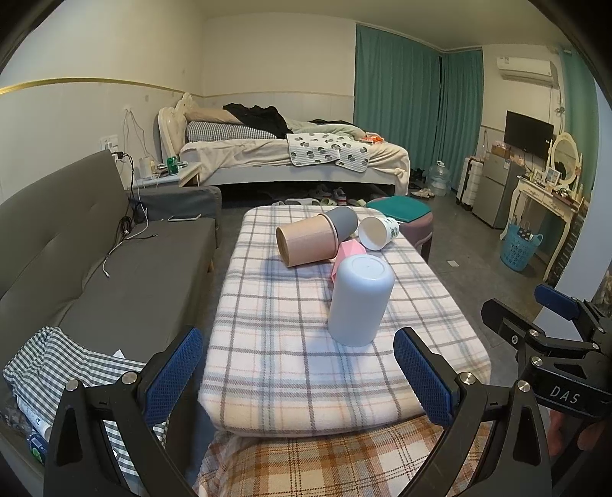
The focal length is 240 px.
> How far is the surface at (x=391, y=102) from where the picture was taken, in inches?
about 110.2 in
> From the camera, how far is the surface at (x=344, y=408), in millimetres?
about 210 mm
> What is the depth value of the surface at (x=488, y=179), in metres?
about 1.868 m
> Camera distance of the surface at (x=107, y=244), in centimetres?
about 78.6 cm
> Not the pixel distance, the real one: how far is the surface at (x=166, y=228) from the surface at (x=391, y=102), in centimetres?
about 357.4 cm
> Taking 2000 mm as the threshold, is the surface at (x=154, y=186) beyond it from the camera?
no
